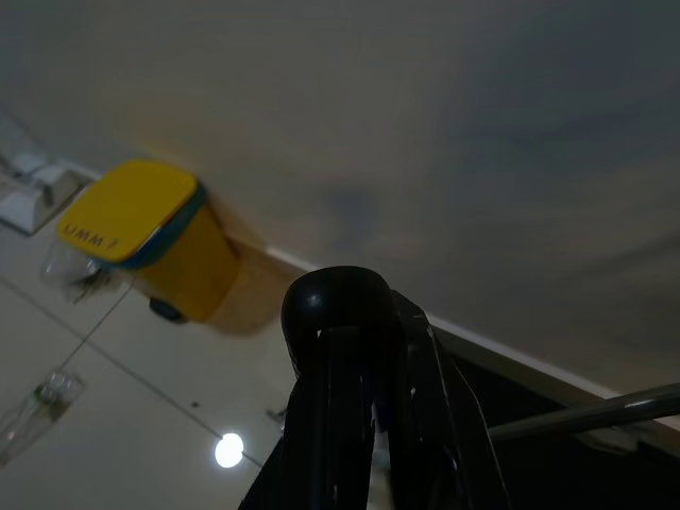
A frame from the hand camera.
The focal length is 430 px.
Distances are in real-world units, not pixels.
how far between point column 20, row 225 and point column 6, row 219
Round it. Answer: 6 centimetres.
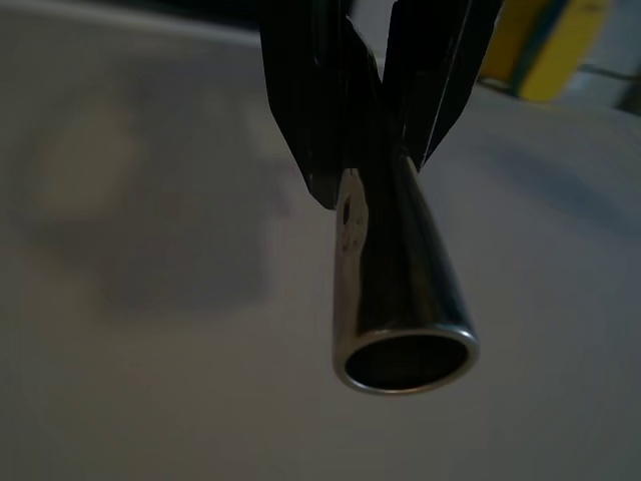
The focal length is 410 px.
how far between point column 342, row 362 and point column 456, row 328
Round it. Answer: 2 centimetres.
